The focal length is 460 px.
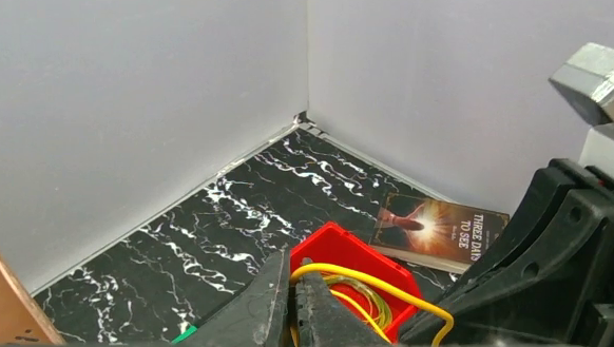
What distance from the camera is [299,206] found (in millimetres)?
798

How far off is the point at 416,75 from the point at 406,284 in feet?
1.173

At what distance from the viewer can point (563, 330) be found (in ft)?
0.726

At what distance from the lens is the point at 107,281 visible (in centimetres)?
68.1

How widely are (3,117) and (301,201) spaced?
0.456m

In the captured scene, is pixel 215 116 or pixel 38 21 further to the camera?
pixel 215 116

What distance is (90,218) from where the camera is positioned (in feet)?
2.345

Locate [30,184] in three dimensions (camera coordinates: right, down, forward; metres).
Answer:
(-0.386, 0.015, 0.625)

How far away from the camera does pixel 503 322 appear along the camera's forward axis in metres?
0.229

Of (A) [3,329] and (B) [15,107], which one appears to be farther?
(B) [15,107]

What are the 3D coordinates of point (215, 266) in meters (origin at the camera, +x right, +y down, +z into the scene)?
(-0.142, 0.144, 0.698)

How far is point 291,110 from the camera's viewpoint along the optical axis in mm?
976

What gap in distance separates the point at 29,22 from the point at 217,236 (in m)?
0.393

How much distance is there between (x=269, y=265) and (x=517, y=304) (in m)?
0.155

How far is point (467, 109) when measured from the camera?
727 millimetres

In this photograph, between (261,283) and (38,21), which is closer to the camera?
(261,283)

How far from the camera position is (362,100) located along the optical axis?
88.4cm
